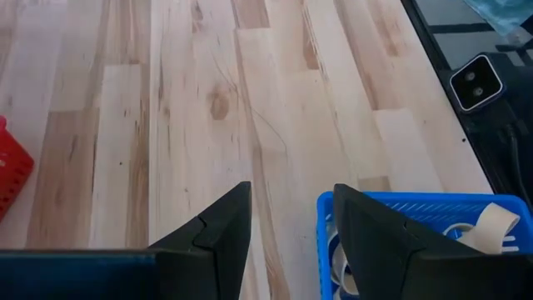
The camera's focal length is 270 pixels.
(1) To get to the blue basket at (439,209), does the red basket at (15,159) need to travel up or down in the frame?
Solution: down
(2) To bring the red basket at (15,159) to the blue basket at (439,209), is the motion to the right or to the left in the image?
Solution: right
